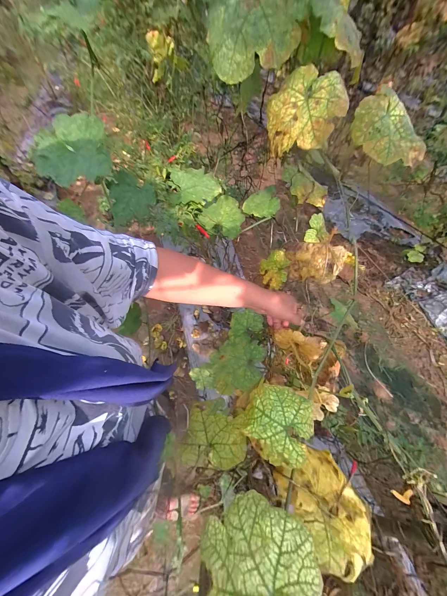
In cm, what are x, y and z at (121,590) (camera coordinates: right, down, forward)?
(-38.5, 110.4, 88.9)

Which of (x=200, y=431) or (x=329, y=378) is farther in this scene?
(x=329, y=378)

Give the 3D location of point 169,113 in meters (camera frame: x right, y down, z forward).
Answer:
(-0.267, -0.918, 1.176)

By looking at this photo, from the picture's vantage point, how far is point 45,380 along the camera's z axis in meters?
0.152

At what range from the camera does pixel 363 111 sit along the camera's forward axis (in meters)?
0.289

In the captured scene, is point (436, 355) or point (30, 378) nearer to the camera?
point (30, 378)

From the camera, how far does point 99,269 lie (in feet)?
0.929

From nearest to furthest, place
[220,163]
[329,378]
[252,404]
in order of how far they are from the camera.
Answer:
[252,404] → [329,378] → [220,163]

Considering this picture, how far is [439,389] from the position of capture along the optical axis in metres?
1.296

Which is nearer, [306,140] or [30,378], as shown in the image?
[30,378]

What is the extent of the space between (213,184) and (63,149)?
24.9cm

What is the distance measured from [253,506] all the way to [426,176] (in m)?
2.251

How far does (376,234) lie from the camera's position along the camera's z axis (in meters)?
1.949

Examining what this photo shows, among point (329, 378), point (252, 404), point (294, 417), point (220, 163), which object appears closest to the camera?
point (294, 417)

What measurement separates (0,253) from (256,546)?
324mm

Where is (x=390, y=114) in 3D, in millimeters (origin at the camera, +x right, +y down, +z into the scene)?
(207, -228, 293)

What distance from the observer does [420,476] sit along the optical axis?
31.4 centimetres

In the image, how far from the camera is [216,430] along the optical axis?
424 millimetres

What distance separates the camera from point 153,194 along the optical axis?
18.72 inches

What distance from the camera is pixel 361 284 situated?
5.700 feet

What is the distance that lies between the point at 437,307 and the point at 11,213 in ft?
6.721

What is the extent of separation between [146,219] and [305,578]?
52.0 centimetres

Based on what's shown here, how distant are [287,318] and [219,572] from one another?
0.366 metres
